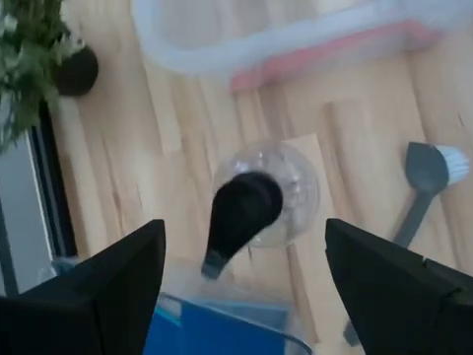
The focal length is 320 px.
- Distance from the jaw tips to the grey brush seen at [437, 163] along the approach axis?
- 6.2 inches
- The grey brush seen at [437, 163], left or right of the fingertips, and how much?
- right 6.7 inches
